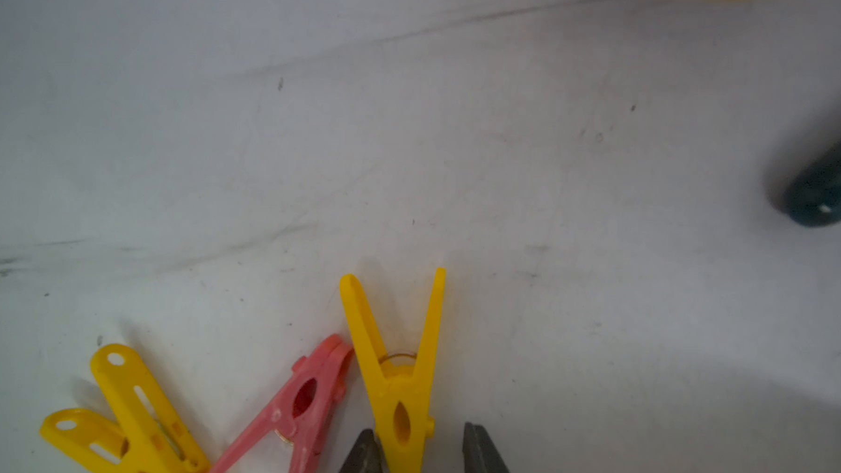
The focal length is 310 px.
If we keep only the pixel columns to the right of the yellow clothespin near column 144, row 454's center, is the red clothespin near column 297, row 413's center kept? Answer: yes
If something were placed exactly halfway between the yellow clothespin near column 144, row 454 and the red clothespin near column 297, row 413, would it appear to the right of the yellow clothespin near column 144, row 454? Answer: yes
